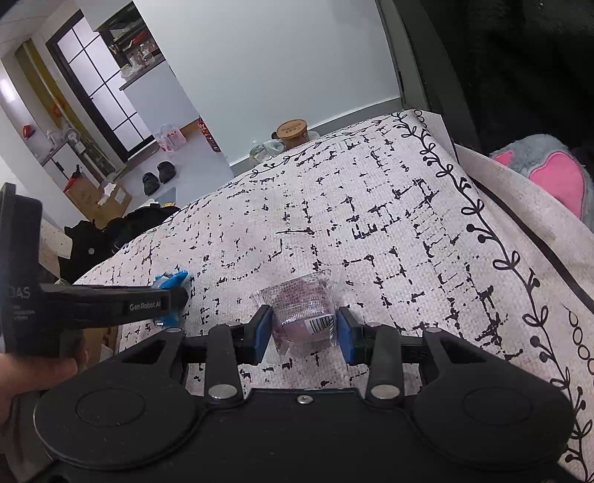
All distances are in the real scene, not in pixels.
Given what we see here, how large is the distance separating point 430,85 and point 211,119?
1103 mm

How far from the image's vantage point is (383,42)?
976 millimetres

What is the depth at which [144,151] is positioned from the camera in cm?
254.4

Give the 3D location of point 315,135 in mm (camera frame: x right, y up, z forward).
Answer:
(40, 477, 1153)

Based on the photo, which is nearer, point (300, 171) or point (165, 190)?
point (300, 171)

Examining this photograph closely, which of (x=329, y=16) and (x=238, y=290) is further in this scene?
(x=329, y=16)

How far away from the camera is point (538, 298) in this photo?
0.106 m

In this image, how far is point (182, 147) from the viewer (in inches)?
78.92

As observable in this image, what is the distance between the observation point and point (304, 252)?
0.216 m

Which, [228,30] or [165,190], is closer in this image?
[228,30]

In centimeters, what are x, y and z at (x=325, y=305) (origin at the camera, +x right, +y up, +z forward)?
(1.0, -3.0, 13.4)

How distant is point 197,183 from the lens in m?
1.475

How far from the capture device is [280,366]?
0.176 m

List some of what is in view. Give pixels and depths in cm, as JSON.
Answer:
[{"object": "purple wrapped snack", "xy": [303, 312], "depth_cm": 13.3}]

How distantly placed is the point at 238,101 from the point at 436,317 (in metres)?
1.235

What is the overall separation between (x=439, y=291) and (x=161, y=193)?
1.798 metres

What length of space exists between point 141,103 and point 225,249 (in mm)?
2439

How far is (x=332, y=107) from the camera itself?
3.929 ft
